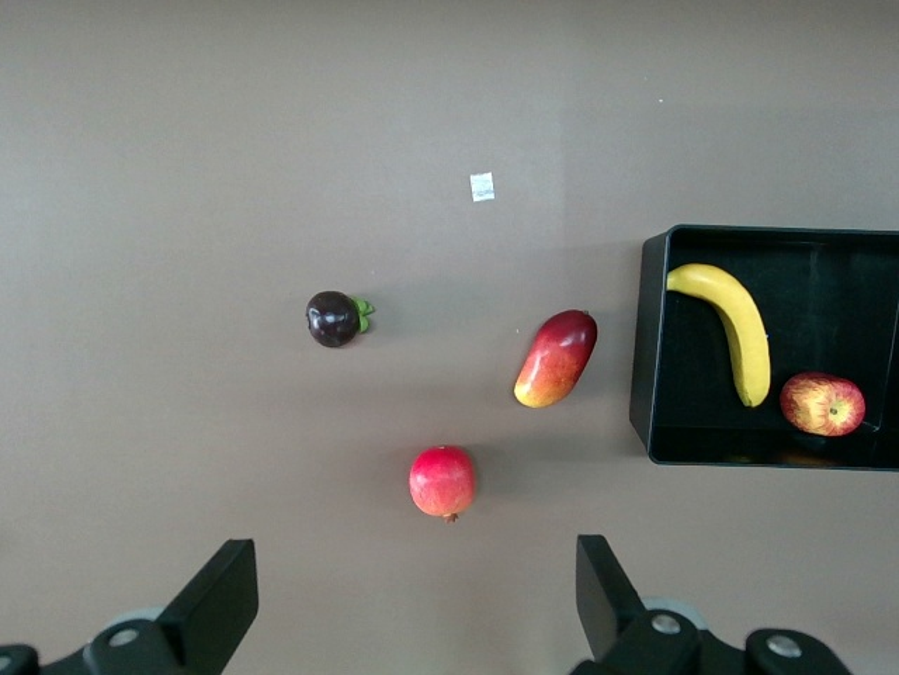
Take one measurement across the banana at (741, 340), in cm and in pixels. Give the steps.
Real span ≈ 16.5 cm
Edge pixels: (690, 263), (769, 383)
Span in the image = √((769 - 690)² + (383 - 263)²) = 144 px
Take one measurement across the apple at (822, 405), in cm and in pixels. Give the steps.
Real span ≈ 6.8 cm
Edge pixels: (815, 434), (830, 374)
Span in the image = √((830 - 815)² + (434 - 374)²) = 62 px
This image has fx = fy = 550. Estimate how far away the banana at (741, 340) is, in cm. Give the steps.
Depth = focal length · real span / span in the image = 550 · 16.5 / 144 = 63.0 cm
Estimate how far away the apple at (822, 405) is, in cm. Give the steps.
Depth = focal length · real span / span in the image = 550 · 6.8 / 62 = 60.3 cm
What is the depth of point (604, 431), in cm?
65.5
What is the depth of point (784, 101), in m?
0.59
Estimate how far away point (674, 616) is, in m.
0.11
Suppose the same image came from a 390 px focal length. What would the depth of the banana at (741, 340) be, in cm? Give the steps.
Depth = focal length · real span / span in the image = 390 · 16.5 / 144 = 44.7 cm
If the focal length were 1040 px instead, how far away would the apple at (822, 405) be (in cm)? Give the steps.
Depth = focal length · real span / span in the image = 1040 · 6.8 / 62 = 114.1 cm
